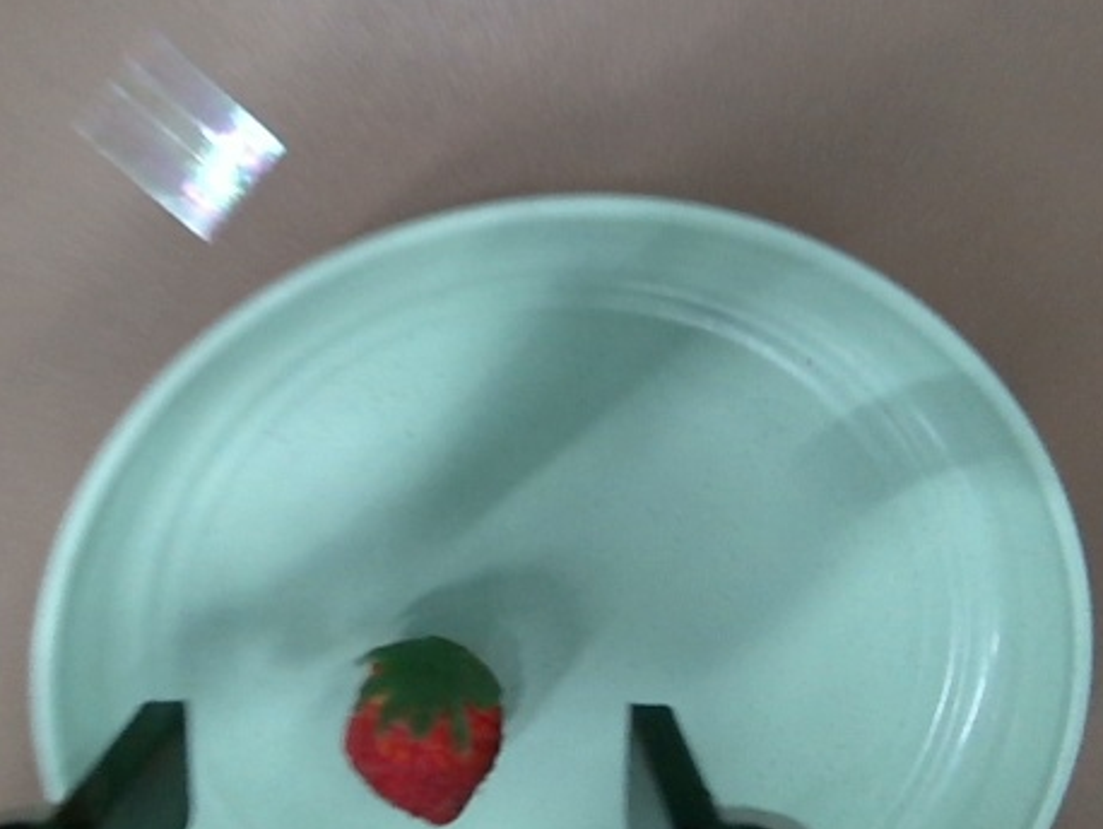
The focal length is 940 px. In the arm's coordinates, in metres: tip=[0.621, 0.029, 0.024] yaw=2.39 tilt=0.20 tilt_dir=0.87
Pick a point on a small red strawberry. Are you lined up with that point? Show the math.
Small red strawberry: pixel (425, 726)
Going straight down, the gripper lands at: (410, 715)
Offset right in the image: about 0.003 m
Offset up in the image: about -0.002 m
Image right, in the arm's axes = (cos(yaw), sin(yaw)) = (cos(2.39), sin(2.39)) = (-0.731, 0.683)
Image up, in the arm's axes = (-sin(yaw), cos(yaw)) = (-0.683, -0.731)
Move = offset right * image right + offset up * image up = 0.003 * (-0.731, 0.683) + (-0.002) * (-0.683, -0.731) = (-0.001, 0.004) m
New position = tip + move = (0.621, 0.029) + (-0.001, 0.004) = (0.620, 0.033) m
Distance to move = sqrt((-0.001)^2 + 0.004^2) = 0.004 m
Lined up (within 0.02 m)? 0.004 < 0.02, so yes
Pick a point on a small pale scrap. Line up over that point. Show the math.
Small pale scrap: pixel (162, 121)
Going straight down, the gripper lands at: (410, 715)
Offset right in the image: about -0.042 m
Offset up in the image: about 0.105 m
Image right, in the arm's axes = (cos(yaw), sin(yaw)) = (cos(2.39), sin(2.39)) = (-0.731, 0.683)
Image up, in the arm's axes = (-sin(yaw), cos(yaw)) = (-0.683, -0.731)
Move = offset right * image right + offset up * image up = -0.042 * (-0.731, 0.683) + 0.105 * (-0.683, -0.731) = (-0.041, -0.105) m
New position = tip + move = (0.621, 0.029) + (-0.041, -0.105) = (0.580, -0.076) m
Distance to move = sqrt((-0.041)^2 + (-0.105)^2) = 0.113 m
Already lined up (within 0.02 m)? 0.113 >= 0.02, so no
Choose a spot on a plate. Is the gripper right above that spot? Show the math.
Plate: pixel (649, 449)
Going straight down, the gripper lands at: (410, 715)
Offset right in the image: about 0.047 m
Offset up in the image: about 0.042 m
Image right, in the arm's axes = (cos(yaw), sin(yaw)) = (cos(2.39), sin(2.39)) = (-0.731, 0.683)
Image up, in the arm's axes = (-sin(yaw), cos(yaw)) = (-0.683, -0.731)
Move = offset right * image right + offset up * image up = 0.047 * (-0.731, 0.683) + 0.042 * (-0.683, -0.731) = (-0.063, 0.001) m
New position = tip + move = (0.621, 0.029) + (-0.063, 0.001) = (0.558, 0.030) m
Distance to move = sqrt((-0.063)^2 + 0.001^2) = 0.063 m
Lined up (within 0.02 m)? 0.063 >= 0.02, so no
